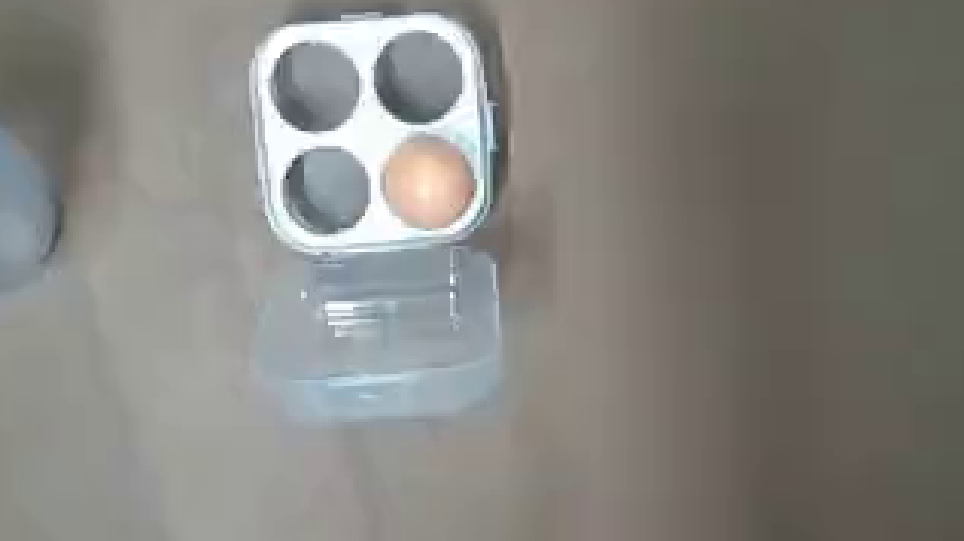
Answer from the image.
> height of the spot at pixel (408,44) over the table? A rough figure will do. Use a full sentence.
Relative to the table, the height of the spot at pixel (408,44) is 2 centimeters.
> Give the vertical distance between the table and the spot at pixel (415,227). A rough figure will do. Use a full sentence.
Relative to the table, the height of the spot at pixel (415,227) is 4 centimeters.
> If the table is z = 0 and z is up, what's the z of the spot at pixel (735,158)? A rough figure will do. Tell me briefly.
The spot at pixel (735,158) is 0 centimeters above the table.
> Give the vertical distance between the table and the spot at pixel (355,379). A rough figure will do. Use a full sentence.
Relative to the table, the height of the spot at pixel (355,379) is 14 centimeters.
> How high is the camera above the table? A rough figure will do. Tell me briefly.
The lens's height over the table is 58 centimeters.
